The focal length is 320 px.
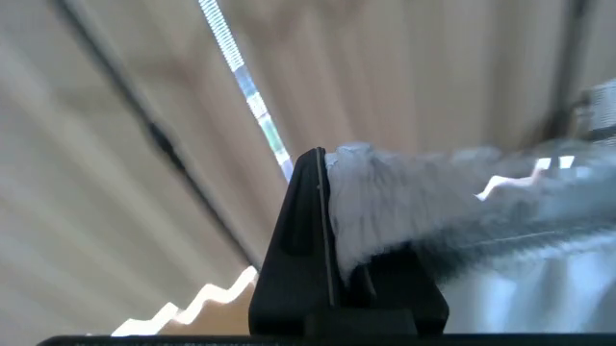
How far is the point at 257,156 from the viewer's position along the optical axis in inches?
34.47

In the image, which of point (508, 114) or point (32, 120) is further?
point (508, 114)

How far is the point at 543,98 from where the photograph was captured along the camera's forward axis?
36.13 inches

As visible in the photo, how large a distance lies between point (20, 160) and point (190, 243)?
47.6 cm

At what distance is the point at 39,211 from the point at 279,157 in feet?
2.15

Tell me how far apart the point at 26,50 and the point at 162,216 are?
0.50m

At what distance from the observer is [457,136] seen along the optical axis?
37.47 inches

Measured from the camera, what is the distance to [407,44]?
0.75 m

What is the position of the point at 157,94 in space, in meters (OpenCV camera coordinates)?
(-0.328, -0.169, 0.716)

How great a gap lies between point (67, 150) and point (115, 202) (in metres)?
0.19

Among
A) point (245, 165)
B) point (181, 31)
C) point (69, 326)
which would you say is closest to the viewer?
point (181, 31)

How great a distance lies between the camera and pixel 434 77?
0.83 meters

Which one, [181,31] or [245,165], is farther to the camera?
[245,165]

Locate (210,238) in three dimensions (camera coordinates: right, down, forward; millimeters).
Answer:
(-299, 224, 1021)

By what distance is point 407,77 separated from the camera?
789mm

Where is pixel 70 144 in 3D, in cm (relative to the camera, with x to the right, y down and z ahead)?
(-55.6, -5.9, 76.0)

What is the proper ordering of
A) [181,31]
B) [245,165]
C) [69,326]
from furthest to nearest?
1. [69,326]
2. [245,165]
3. [181,31]

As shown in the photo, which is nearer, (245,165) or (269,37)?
(269,37)

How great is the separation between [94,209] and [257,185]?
1.485 ft

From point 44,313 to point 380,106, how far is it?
130.8 centimetres

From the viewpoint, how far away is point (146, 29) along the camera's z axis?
0.65m

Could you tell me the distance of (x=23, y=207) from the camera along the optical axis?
83.2 centimetres

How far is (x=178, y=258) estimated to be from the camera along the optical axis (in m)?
1.05
